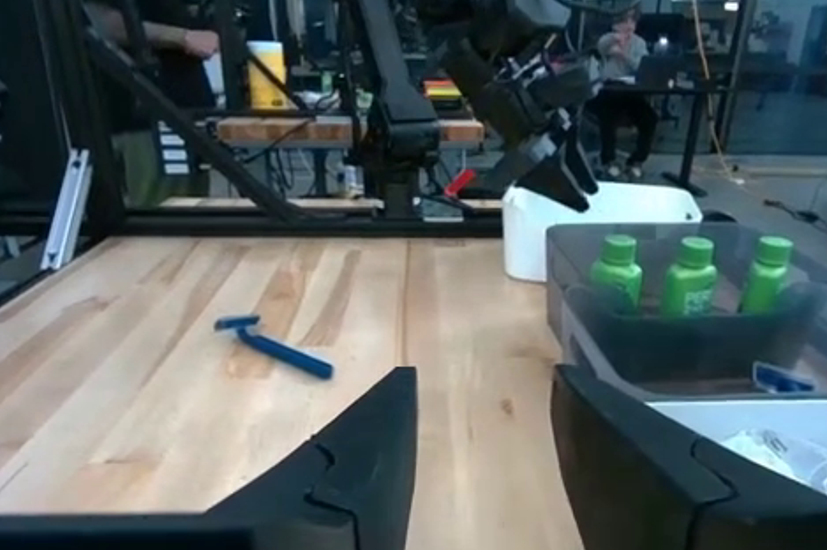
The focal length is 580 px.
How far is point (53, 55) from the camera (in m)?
0.627
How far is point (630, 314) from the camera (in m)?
0.403
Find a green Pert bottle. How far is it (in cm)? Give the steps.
Pixel: (614, 270)
Edges: (591, 271), (640, 271)
Size in pixels = 640 − 591 = 49 px
Actual size ≈ 3.5 cm
Depth = focal length × actual size ÷ size in pixels = 580 × 3.5 ÷ 49 = 41.4 cm
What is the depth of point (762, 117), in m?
4.338
